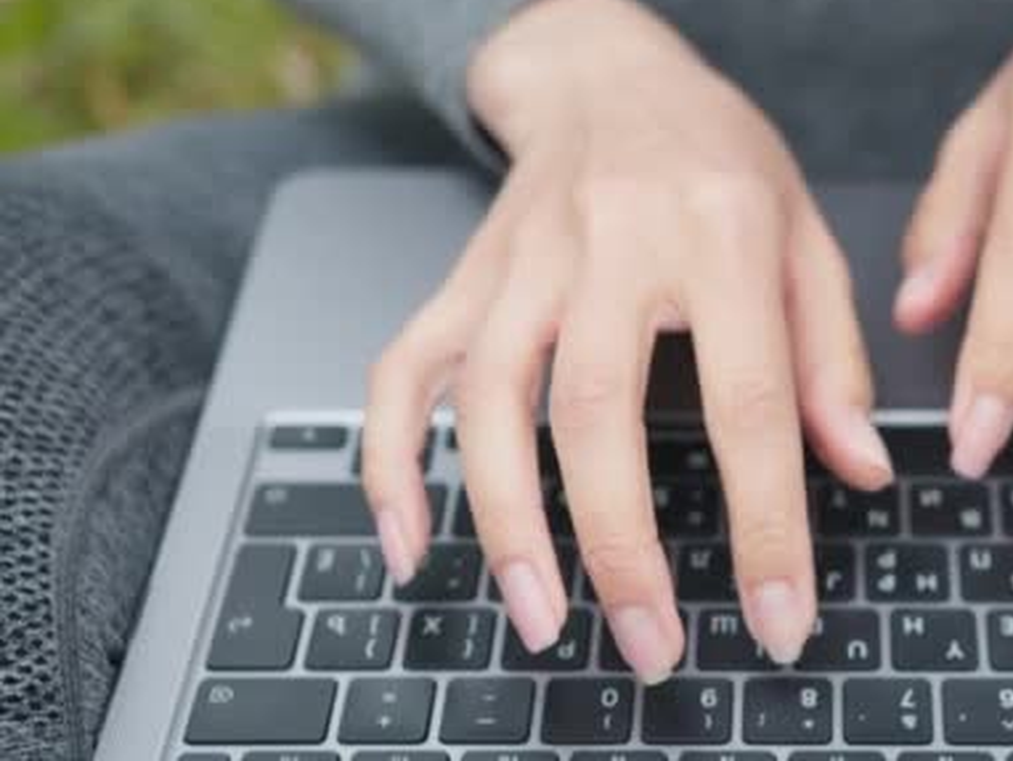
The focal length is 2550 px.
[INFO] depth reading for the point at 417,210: 60.9 centimeters.
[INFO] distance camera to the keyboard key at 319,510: 54.0 centimeters.
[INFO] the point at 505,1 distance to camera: 60.5 centimeters.
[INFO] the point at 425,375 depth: 53.0 centimeters.
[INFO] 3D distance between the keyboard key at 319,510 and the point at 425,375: 3.9 centimeters.
